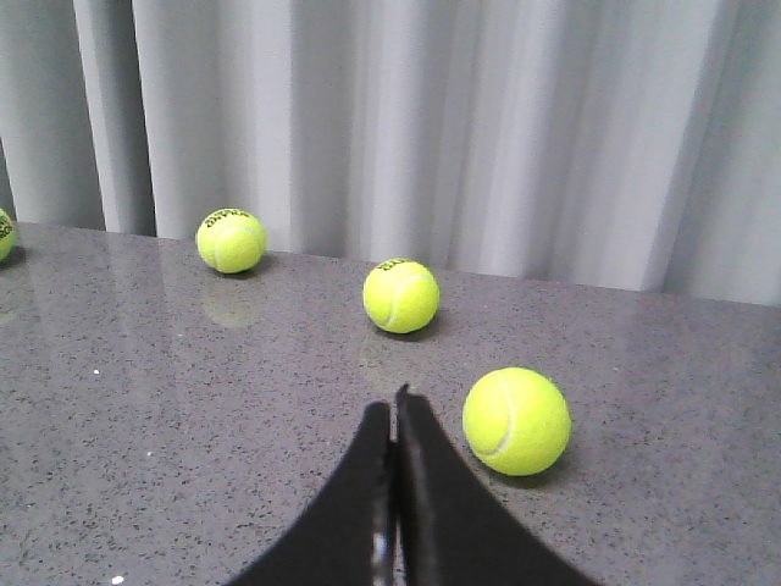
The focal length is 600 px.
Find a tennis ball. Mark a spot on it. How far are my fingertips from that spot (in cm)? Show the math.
Where the fingertips would meet: at (402, 443), depth ≈ 11.7 cm
Tennis ball: at (516, 414), depth ≈ 35.6 cm
Forward = object depth - fingertip depth = 35.6 - 11.7 = 23.9 cm
Right of the fingertips ≈ 7.4 cm
Down from the fingertips ≈ 4.8 cm
Straight-line distance = √(forward² + right² + down²) = √(23.9² + 7.4² + 4.8²) = 25.5 cm
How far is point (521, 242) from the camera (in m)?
0.657
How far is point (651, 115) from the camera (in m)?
0.593
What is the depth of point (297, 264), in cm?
65.7
